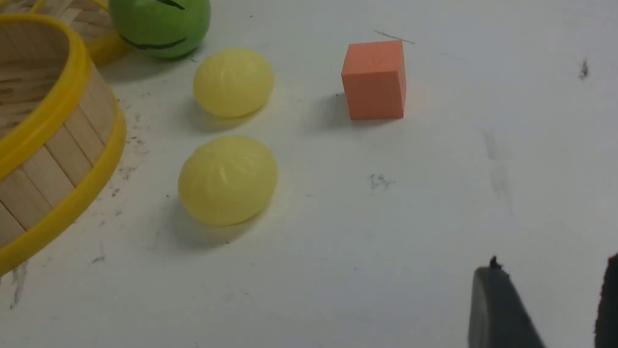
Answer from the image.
Checking: how far is pixel x=378, y=171 from my camera right now (mm)? Digits only.
316
Depth check: which is nearer the camera, pixel x=408, y=112 or pixel x=121, y=21?
pixel x=408, y=112
Compute the depth of pixel x=382, y=31 in camera coordinates. Answer in mm. Digits only.
426
